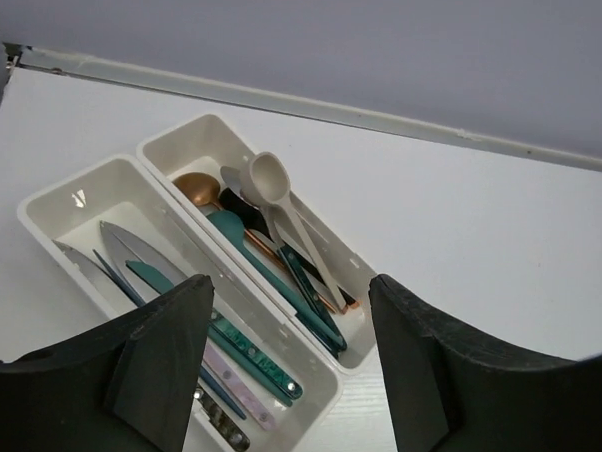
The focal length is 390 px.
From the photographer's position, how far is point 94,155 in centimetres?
39.0

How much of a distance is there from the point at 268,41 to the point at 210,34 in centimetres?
6.7

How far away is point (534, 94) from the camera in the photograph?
57.9 cm

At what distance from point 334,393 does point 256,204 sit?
17.3 cm

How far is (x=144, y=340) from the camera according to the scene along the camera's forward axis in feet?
0.284

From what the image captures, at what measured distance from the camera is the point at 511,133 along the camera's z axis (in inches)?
25.68

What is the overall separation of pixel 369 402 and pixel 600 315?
0.377m

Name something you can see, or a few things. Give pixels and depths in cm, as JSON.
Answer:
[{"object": "cream spoon", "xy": [268, 187], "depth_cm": 35.2}, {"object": "copper spoon", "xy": [196, 188], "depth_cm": 38.6}, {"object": "containers", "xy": [83, 206], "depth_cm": 33.3}]

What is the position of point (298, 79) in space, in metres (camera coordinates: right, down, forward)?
(-0.003, -0.193, 0.521)

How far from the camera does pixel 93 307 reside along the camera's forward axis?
323 millimetres

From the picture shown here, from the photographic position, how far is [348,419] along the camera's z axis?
0.346 m

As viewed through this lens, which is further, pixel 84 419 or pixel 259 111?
pixel 259 111

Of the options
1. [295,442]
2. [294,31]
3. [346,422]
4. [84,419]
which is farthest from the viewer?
[294,31]

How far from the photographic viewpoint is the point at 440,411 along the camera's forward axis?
0.231 feet

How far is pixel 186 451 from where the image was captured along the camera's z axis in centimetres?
29.6

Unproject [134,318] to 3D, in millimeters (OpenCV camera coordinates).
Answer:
(-42, 23, 98)

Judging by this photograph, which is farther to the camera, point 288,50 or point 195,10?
point 288,50

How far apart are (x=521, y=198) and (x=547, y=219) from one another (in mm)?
50
